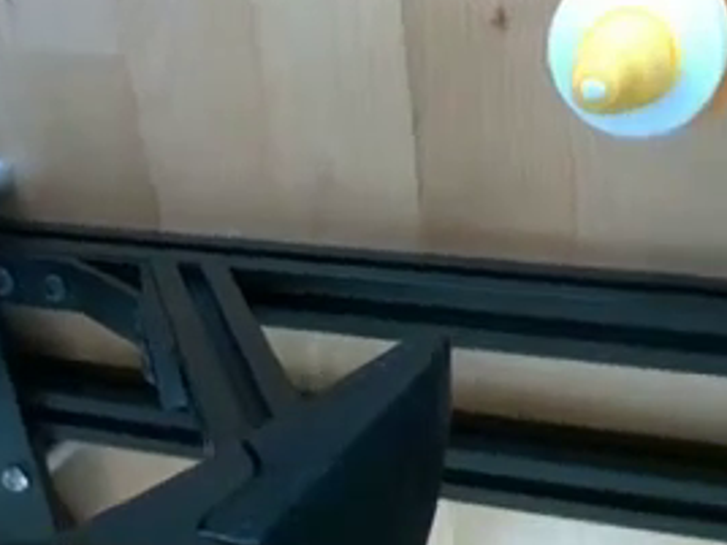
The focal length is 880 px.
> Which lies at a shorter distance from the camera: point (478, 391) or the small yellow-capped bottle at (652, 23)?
small yellow-capped bottle at (652, 23)
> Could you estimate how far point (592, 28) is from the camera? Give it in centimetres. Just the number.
12.3
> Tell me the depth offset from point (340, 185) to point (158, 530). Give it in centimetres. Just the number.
-20.7
